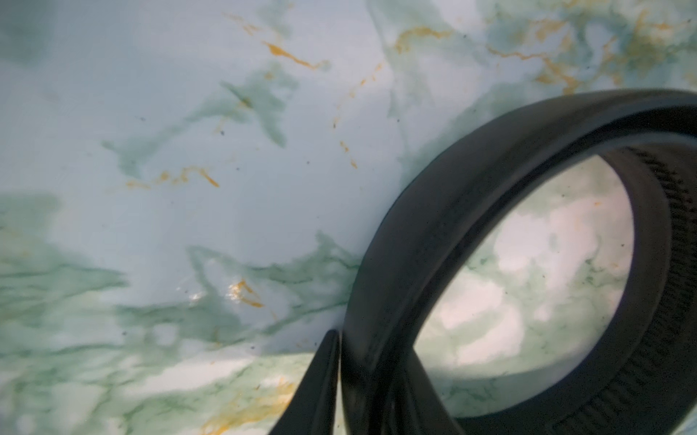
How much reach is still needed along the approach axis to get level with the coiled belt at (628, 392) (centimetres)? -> Roughly 1.0 centimetres
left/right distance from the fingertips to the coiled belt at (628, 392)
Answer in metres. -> 0.141 metres to the right
